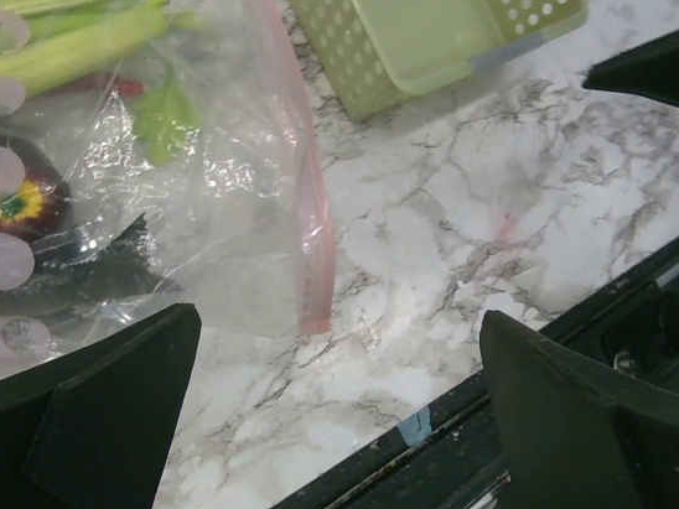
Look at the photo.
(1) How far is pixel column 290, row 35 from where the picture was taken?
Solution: Its depth is about 37.2 centimetres.
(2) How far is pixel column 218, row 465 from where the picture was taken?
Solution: Its depth is about 31.7 centimetres.
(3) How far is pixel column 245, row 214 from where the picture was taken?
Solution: Its depth is about 24.1 centimetres.
